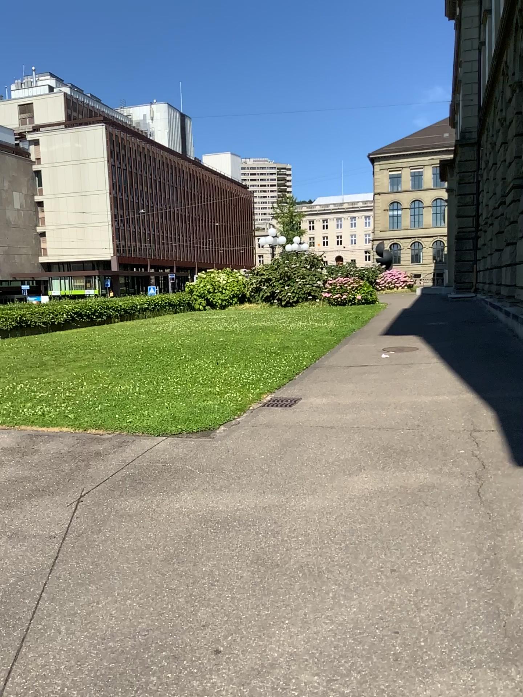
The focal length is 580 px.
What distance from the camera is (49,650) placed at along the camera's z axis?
2332 millimetres

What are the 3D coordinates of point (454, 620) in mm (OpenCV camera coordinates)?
(805, 1159, 2396)

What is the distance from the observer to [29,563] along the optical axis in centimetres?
310

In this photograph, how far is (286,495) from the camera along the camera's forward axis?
12.9 ft

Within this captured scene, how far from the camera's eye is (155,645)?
2.32 m

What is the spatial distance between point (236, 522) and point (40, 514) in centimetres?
125

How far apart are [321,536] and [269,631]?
0.95 meters

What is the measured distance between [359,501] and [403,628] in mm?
1413

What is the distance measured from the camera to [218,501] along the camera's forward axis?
388 cm

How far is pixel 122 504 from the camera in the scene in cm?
387

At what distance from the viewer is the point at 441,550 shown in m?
3.02

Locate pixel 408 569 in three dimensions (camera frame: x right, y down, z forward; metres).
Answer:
(0.73, 1.12, 2.85)

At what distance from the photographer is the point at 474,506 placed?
353cm

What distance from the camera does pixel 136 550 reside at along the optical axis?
3.19 metres

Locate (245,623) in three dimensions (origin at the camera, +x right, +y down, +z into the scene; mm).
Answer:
(-64, 1191, 2439)
